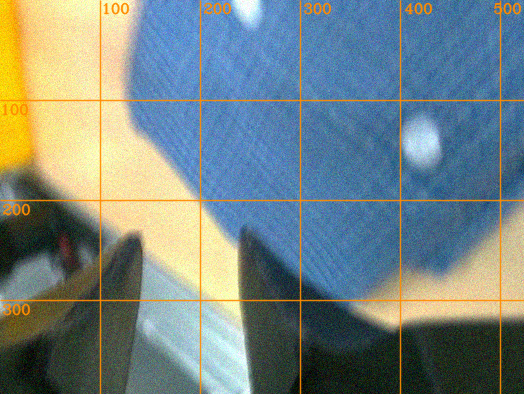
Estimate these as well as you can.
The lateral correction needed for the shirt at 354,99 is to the right.
